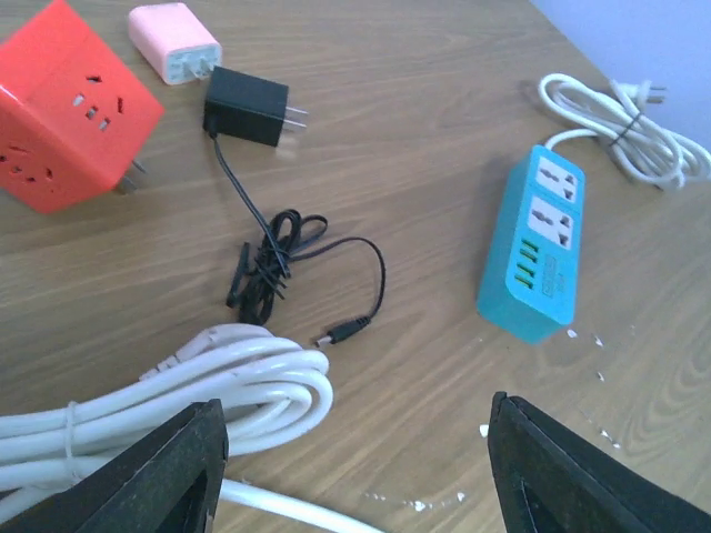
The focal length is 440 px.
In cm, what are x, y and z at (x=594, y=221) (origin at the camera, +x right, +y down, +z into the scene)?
(20.6, -4.2, 37.0)

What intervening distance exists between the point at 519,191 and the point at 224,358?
0.793 ft

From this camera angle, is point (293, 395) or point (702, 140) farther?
point (702, 140)

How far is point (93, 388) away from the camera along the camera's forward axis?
0.185m

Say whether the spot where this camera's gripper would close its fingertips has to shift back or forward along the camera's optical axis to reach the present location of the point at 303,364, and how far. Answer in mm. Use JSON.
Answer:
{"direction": "forward", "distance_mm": 86}

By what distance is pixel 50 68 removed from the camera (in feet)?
0.559

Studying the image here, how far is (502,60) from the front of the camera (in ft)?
1.516

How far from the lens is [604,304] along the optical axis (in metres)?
0.321

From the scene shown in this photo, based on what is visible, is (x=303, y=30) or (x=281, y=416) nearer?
(x=281, y=416)

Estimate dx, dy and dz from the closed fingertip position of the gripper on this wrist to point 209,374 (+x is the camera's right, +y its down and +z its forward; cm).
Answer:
(-5.8, 0.7, 7.7)

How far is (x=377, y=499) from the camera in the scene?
0.200m

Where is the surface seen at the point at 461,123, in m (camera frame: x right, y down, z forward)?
(0.093, -0.127, 0.375)

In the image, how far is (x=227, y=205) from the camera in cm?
25.4

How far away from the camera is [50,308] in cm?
19.5

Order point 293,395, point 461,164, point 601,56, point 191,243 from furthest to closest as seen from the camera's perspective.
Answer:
1. point 601,56
2. point 461,164
3. point 191,243
4. point 293,395

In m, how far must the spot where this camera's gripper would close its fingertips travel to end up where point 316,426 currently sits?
0.121

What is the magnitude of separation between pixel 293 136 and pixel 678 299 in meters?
0.334

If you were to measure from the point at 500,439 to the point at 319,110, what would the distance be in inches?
11.26

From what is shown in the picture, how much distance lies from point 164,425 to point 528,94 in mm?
471

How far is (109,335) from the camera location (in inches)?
7.77

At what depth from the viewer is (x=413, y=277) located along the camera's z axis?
0.897 ft

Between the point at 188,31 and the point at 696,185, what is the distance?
1.697 feet

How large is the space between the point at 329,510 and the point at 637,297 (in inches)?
11.32

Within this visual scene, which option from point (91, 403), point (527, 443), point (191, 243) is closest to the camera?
point (527, 443)

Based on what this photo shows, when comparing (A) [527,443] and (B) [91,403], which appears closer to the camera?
(A) [527,443]

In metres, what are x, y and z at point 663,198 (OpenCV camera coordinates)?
(0.310, -0.073, 0.431)

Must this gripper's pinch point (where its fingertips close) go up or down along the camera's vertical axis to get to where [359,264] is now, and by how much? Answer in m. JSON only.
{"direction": "up", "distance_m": 0.038}
